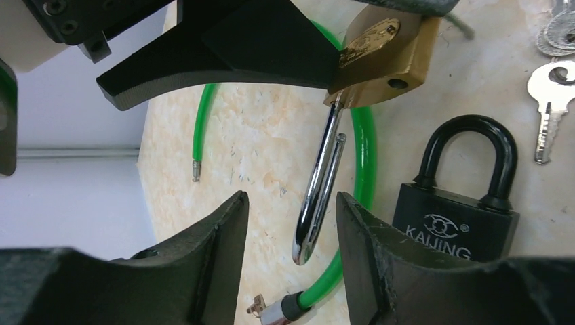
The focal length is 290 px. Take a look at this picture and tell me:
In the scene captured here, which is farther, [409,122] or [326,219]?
[326,219]

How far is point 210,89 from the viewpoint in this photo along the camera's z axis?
37.9 cm

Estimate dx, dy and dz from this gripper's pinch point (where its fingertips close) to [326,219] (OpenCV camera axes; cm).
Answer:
(2.7, 2.7, 8.5)

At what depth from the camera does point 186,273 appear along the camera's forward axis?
6.0cm

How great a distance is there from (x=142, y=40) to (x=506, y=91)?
652 millimetres

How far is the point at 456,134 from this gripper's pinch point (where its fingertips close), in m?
0.094

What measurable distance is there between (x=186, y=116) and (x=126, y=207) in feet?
1.213

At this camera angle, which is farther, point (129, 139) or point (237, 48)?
point (129, 139)

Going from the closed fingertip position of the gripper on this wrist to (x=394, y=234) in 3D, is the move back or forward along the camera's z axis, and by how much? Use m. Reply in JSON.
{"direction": "back", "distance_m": 0.056}

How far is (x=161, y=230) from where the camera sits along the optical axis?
24.33 inches

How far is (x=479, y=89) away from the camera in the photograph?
0.146 metres

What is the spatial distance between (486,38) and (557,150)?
62mm

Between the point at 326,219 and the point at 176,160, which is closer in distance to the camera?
the point at 326,219

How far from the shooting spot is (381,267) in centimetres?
7.2

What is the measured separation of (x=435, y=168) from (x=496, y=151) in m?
0.029

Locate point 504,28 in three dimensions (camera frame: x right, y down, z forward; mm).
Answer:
(100, -63, 136)

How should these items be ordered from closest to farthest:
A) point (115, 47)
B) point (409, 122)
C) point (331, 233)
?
point (409, 122), point (331, 233), point (115, 47)

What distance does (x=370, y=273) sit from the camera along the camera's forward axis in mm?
81

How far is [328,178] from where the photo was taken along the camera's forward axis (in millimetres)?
140

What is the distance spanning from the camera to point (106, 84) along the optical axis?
11.7 cm

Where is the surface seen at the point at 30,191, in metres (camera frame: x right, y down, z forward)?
(-0.566, 0.062, 0.627)

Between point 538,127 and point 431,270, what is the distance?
0.125 metres

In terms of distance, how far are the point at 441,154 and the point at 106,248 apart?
679 millimetres

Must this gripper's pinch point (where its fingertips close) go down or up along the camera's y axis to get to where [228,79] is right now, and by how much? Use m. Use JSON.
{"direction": "up", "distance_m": 0.059}

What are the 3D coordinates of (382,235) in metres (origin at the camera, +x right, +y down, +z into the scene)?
(0.028, 0.023, 0.091)

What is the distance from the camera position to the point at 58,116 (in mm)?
643

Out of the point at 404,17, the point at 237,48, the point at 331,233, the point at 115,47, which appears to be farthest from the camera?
the point at 115,47
